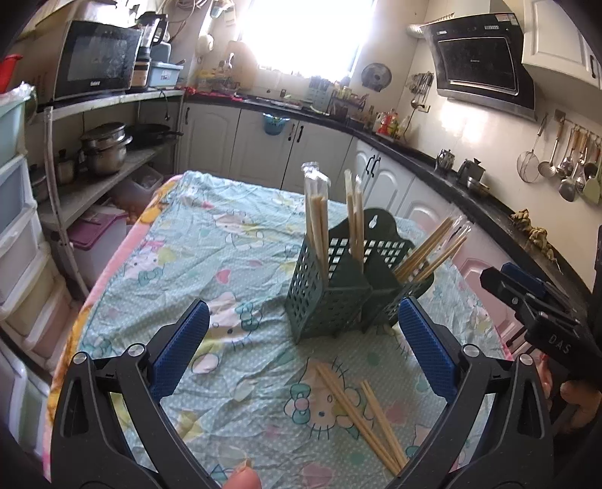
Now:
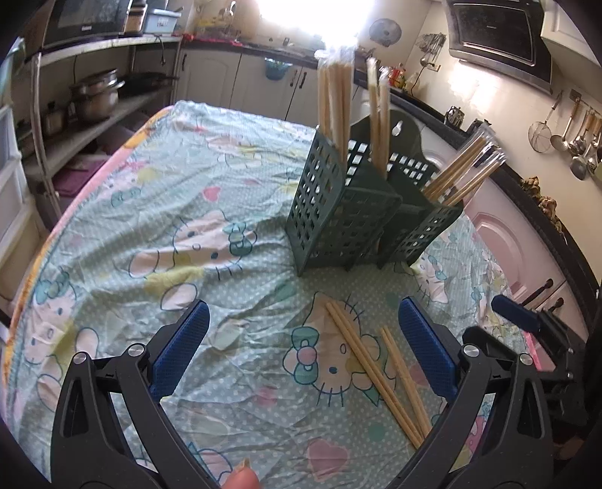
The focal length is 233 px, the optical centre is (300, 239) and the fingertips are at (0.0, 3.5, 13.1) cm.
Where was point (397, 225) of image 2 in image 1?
[373, 302]
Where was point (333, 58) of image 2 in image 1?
[312, 194]
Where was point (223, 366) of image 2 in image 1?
[241, 412]
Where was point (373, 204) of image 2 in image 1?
[349, 295]
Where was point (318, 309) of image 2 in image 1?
[310, 370]
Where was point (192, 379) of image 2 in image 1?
[219, 421]
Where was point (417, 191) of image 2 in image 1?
[390, 274]
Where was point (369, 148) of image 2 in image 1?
[349, 242]
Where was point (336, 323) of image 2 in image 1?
[324, 380]
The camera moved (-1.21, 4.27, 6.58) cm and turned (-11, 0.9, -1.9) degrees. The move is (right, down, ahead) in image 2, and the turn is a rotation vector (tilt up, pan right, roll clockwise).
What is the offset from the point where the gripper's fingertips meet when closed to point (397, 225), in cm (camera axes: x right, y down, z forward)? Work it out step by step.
Match in image 1: (373, 302)
Lens distortion: too large to triangulate
Depth ≈ 22.0 cm
Right of the camera ≈ 9.8 cm
Down from the camera ≈ -1.5 cm
Offset = (right, down, depth) - fingertips = (9.8, -1.5, 22.0) - (0.0, 3.5, 13.1) = (9.8, -5.0, 8.9) cm
Would closing now pinch that exact spot? no
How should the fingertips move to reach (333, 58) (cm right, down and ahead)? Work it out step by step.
Match in image 1: (312, 194)
Lens distortion: too large to triangulate
Depth ≈ 11.3 cm
Right of the camera ≈ 2.1 cm
Down from the camera ≈ -11.5 cm
Offset = (right, down, depth) - fingertips = (2.1, -11.5, 11.3) - (0.0, 3.5, 13.1) = (2.1, -15.0, -1.8) cm
Would closing now pinch that exact spot? no
